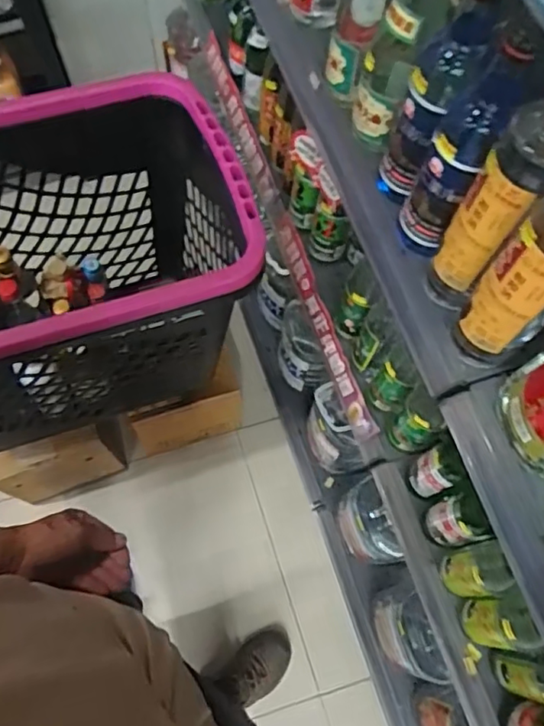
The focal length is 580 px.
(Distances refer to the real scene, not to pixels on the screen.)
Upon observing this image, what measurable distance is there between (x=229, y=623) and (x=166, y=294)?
0.865 meters

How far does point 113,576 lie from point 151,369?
0.396 metres

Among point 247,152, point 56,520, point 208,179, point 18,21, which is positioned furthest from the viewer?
point 18,21

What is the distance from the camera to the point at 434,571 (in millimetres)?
847

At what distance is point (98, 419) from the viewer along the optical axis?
41.78 inches

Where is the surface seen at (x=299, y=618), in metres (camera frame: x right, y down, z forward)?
(0.059, 0.588, 1.314)

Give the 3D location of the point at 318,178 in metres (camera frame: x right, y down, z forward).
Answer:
(0.066, -0.271, 0.868)

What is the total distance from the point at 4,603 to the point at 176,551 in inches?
39.53

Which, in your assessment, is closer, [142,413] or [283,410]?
[142,413]

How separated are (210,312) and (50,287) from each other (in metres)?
0.376

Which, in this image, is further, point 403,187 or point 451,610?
point 451,610

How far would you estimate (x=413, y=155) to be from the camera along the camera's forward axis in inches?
23.03

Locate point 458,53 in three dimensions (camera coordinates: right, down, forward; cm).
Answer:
(15.2, -25.4, 49.4)

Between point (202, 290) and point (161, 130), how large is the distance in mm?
349

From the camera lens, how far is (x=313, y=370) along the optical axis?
3.894 feet

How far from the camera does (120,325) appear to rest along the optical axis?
0.690 m

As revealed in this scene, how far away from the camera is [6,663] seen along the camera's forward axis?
30.1cm

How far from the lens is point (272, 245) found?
114.3 cm

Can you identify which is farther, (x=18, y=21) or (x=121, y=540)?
(x=18, y=21)

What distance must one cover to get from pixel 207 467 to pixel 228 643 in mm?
393

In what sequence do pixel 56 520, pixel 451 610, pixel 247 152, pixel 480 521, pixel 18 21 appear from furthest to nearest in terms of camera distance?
pixel 18 21
pixel 247 152
pixel 451 610
pixel 480 521
pixel 56 520

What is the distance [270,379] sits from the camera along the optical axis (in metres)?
1.336

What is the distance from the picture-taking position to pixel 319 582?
1.340 meters
